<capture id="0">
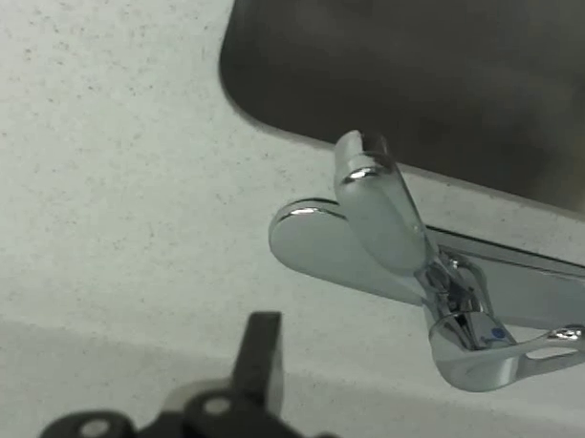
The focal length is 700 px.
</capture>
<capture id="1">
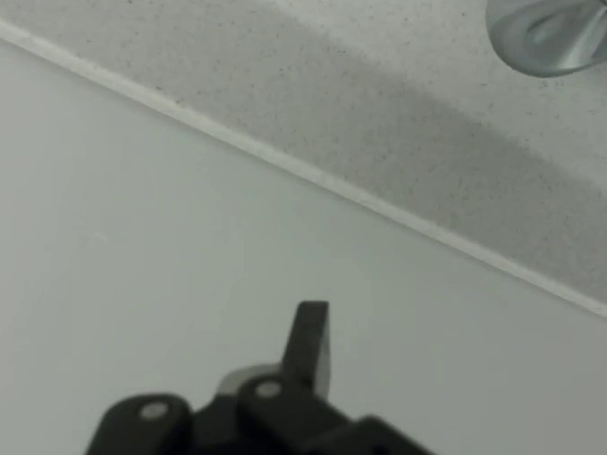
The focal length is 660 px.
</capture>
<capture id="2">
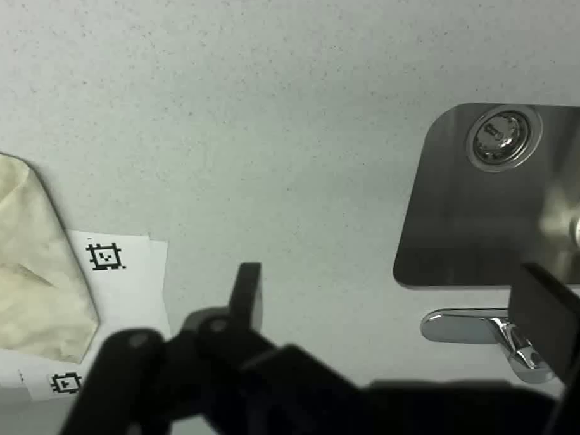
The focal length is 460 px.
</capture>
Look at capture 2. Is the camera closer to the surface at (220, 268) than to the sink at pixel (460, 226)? Yes
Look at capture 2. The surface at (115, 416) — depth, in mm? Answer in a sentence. It's roughly 85 millimetres from the lens.
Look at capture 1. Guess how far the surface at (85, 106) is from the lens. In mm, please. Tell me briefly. 349 millimetres or so.
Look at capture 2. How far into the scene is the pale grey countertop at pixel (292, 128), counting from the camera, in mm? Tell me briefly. Around 493 millimetres.
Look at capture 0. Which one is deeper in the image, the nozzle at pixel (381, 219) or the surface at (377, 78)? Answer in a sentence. The more distant is the surface at (377, 78).
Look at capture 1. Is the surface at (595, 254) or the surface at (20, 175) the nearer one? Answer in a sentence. The nearer one is the surface at (20, 175).
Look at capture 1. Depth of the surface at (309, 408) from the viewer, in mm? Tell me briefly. 110 millimetres, roughly.
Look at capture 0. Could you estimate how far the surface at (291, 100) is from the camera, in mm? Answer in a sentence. I'd estimate 465 millimetres.
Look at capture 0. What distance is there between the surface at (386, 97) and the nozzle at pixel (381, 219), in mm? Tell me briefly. 307 millimetres
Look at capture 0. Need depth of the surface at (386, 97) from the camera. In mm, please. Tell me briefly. Somewhere near 559 millimetres.
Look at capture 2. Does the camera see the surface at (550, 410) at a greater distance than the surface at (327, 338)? No
